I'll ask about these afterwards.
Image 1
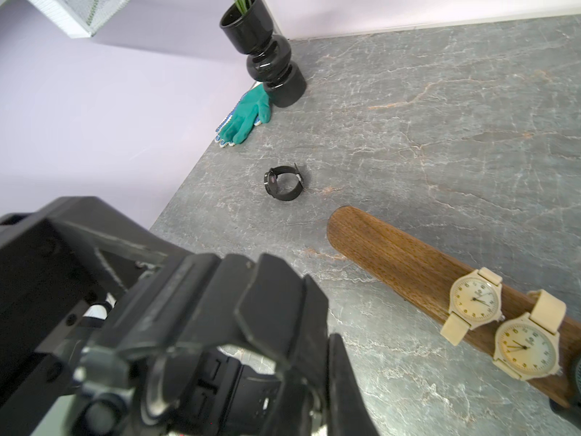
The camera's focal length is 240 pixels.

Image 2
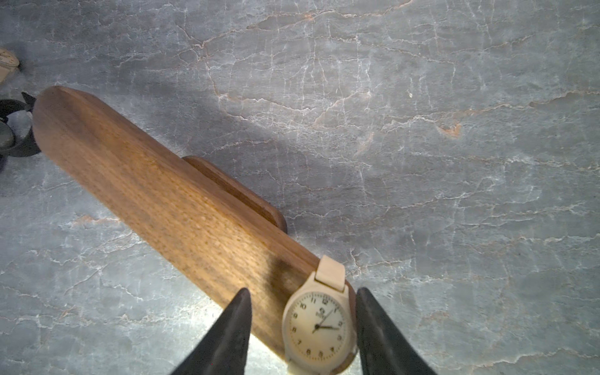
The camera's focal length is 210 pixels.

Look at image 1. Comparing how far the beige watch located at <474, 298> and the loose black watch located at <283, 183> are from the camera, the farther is the loose black watch.
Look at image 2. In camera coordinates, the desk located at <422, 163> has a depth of 7.3 inches.
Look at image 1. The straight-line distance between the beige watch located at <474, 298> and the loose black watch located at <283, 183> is 13.5 inches.
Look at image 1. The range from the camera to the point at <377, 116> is 16.0 inches.
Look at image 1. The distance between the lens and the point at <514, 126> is 11.1 inches.
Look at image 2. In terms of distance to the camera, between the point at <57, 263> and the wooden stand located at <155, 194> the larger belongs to the point at <57, 263>.
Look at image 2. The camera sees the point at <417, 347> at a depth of 6.5 inches.
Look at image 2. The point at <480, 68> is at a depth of 7.6 inches.
